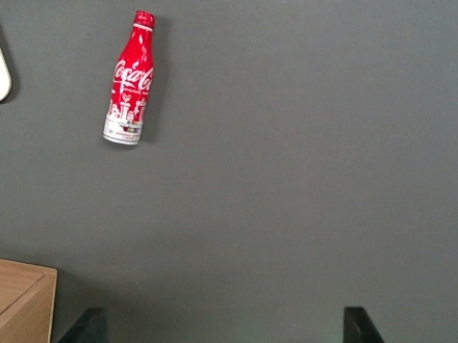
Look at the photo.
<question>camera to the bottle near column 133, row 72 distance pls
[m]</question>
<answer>0.565 m.</answer>
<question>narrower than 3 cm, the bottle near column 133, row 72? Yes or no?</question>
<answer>No.</answer>
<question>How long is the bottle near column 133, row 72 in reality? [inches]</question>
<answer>7.5 in.</answer>
